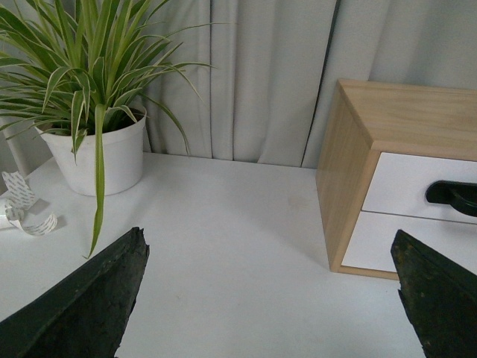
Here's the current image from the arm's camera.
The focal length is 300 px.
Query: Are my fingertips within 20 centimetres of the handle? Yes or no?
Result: No.
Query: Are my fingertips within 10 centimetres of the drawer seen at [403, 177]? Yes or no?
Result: No.
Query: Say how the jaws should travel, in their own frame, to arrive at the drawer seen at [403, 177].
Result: Right 17.5 centimetres, down 8.9 centimetres, forward 21.0 centimetres.
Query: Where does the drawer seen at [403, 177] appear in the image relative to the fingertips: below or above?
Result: Above.
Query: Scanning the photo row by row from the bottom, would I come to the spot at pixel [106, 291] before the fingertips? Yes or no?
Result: Yes.
